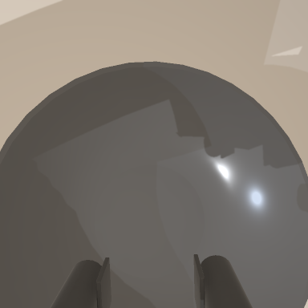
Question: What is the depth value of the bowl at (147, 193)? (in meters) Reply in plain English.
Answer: The camera is separated from the bowl at (147, 193) by 0.206 m.

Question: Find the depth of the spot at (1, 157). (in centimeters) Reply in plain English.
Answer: The estimated depth of the spot at (1, 157) from the camera is 15.3 cm.

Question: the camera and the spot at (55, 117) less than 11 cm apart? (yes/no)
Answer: no

